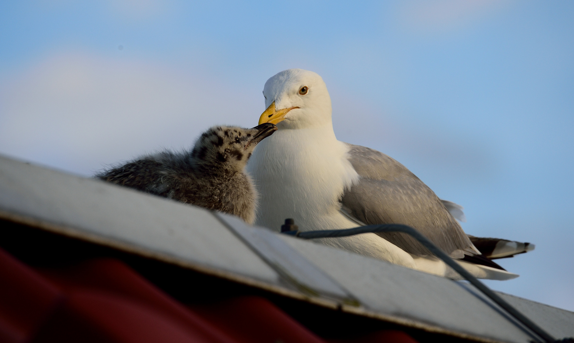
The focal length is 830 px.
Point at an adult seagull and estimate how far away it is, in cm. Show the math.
Location: (351, 186)
Edges: (259, 121), (511, 278)
Span in the image = √((511 − 259)² + (278 − 121)²) = 297 px
Actual span ≈ 36.0 cm
Distance = focal length × actual span / span in the image = 830 × 36.0 / 297 = 100.6 cm
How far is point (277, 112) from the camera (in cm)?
102.2
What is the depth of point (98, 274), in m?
0.499
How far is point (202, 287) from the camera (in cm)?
53.0
